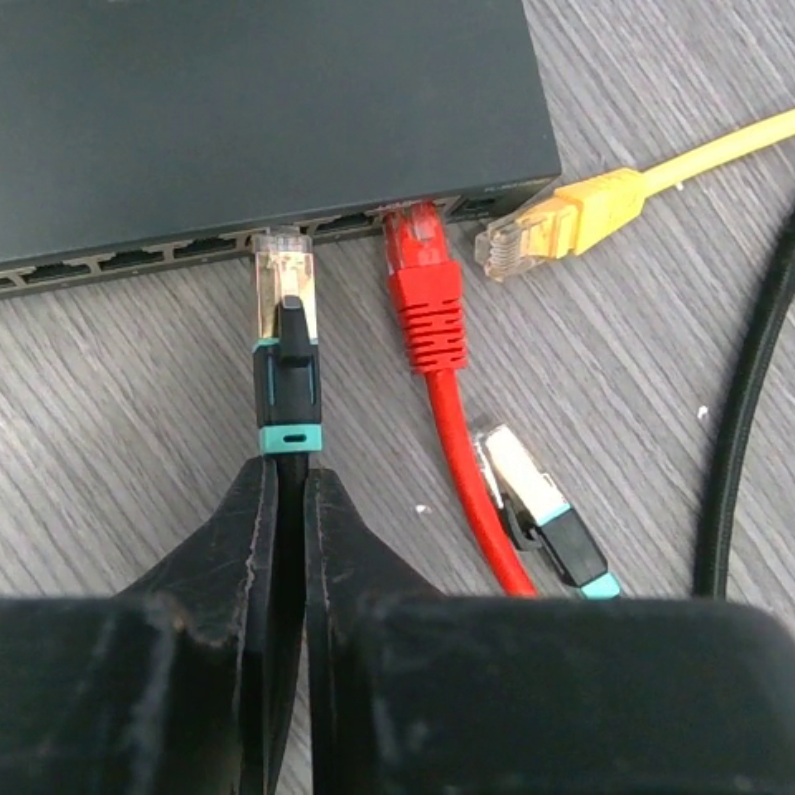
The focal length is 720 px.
How wide should I open the fingers to get around the yellow plug @ [593, 206]? Tell me briefly.

Probably around 1.3 cm.

